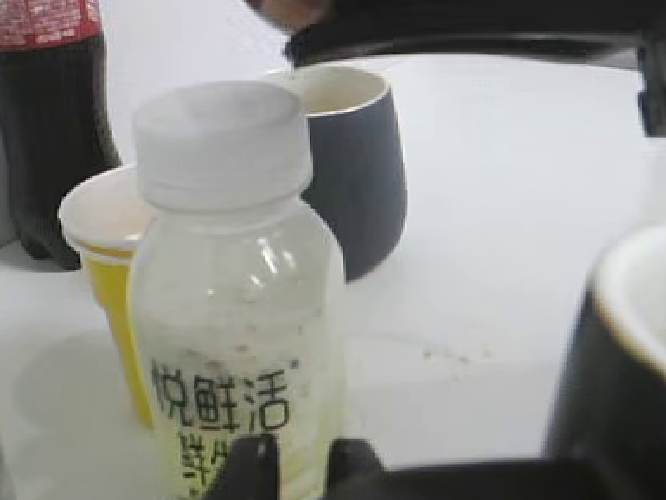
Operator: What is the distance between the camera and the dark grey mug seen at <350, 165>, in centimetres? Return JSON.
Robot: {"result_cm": 38}
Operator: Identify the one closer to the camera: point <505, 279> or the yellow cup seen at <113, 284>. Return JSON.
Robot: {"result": "yellow cup seen at <113, 284>"}
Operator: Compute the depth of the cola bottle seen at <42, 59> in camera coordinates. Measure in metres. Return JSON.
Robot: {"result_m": 0.39}
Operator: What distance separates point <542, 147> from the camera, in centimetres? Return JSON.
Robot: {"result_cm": 55}
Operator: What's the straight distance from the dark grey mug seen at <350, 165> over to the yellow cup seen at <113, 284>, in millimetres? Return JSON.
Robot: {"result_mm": 135}
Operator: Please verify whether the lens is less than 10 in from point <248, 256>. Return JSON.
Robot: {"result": true}
